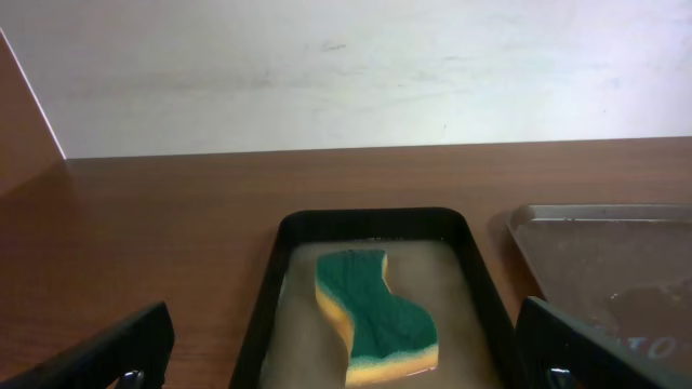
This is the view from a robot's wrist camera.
1. Compare the spot at pixel x=190, y=162 with the spot at pixel x=585, y=349: which one is closer to the camera?
The spot at pixel x=585, y=349 sits closer.
2. If you stretched a string from the spot at pixel x=396, y=74 straight to the spot at pixel x=585, y=349, how long would it be?
Just about 542 mm.
3. Find the depth of the spot at pixel x=426, y=227.
The depth is 377 mm.
4. In this photo, does the spot at pixel x=201, y=205 lie less than 660 mm from the point the shot was taken from?
Yep
5. Depth estimate for the spot at pixel x=661, y=243, please.
I'd say 364 mm.
6. From where this photo was taken, how far away is the spot at pixel x=396, y=74?
Somewhere near 562 mm.
7. I'd like to know the distance between the spot at pixel x=661, y=243 and the spot at pixel x=201, y=205.
I'd say 544 mm.
8. depth from camera for the spot at pixel x=609, y=199
The camera is 447 mm from the spot at pixel x=609, y=199.
